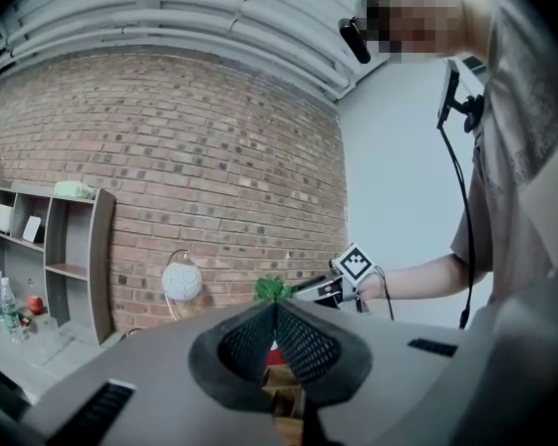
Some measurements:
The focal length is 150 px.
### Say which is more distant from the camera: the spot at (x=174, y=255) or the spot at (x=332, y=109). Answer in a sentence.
For the spot at (x=174, y=255) versus the spot at (x=332, y=109), the deeper object is the spot at (x=332, y=109).

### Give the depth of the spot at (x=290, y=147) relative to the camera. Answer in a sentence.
The depth of the spot at (x=290, y=147) is 93.0 centimetres.

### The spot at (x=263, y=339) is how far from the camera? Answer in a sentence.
From the viewpoint of this photo, the spot at (x=263, y=339) is 8.3 centimetres away.

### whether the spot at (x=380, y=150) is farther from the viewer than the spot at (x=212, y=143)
yes

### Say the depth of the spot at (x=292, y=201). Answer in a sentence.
From where the picture was taken, the spot at (x=292, y=201) is about 88.8 centimetres away.

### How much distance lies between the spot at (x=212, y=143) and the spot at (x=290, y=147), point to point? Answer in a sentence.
The estimated distance from the spot at (x=290, y=147) to the spot at (x=212, y=143) is 49.2 centimetres.

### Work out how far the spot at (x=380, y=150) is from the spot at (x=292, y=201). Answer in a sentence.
The real-world distance between the spot at (x=380, y=150) and the spot at (x=292, y=201) is approximately 79.4 centimetres.

